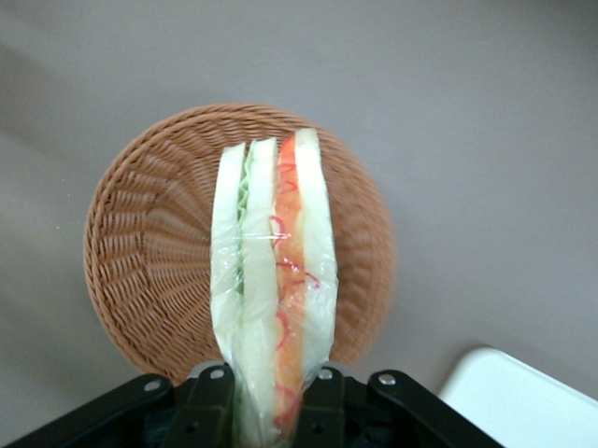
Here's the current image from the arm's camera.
Say which is more distant from the camera: the sandwich @ (271, 281) or the surface at (183, 329). Answer: surface at (183, 329)
Need to know if the surface at (350, 187) is further from the camera than the surface at (266, 206). (Y/N) Answer: Y.
what is distance of the surface at (538, 271) to the camera
Give it in centimeters. Digits only. Answer: 38.4
Need depth of the surface at (393, 227) from the camera. Give it in centimeters. Digits only. Answer: 38.3
what depth is the surface at (91, 172) at
Give it in centimeters. Digits only. Answer: 38.5
camera to the surface at (95, 403) distance pls
Give it in centimeters. Digits only. Answer: 10.2
How far off is the surface at (350, 187) from the sandwich @ (271, 281)? Give it in centimeters. Digits only. Answer: 22.5
